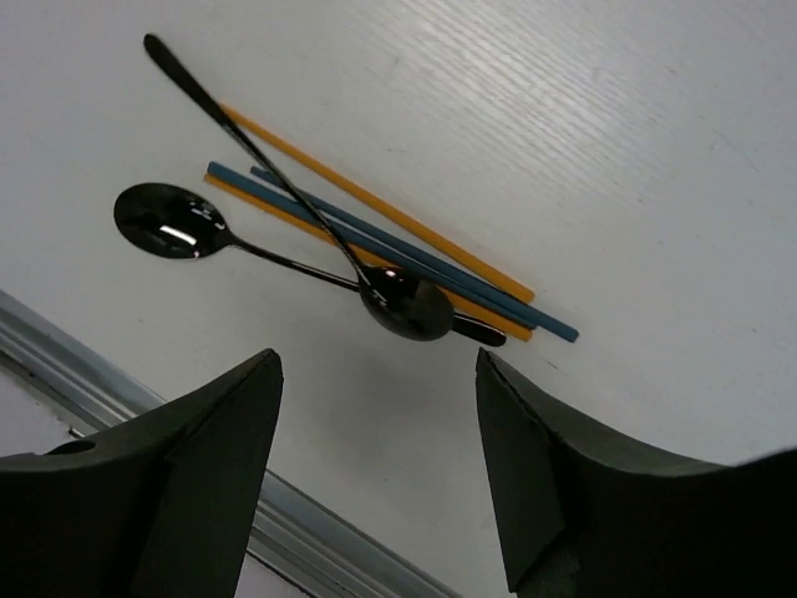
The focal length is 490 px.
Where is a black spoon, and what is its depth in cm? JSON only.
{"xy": [165, 218], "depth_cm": 24.3}
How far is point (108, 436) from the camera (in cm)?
8.2
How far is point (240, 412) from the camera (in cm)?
11.2
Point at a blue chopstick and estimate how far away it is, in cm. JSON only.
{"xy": [527, 317], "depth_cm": 25.0}
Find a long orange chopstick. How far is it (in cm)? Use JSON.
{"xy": [377, 204], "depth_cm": 24.5}
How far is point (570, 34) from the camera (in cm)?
21.6
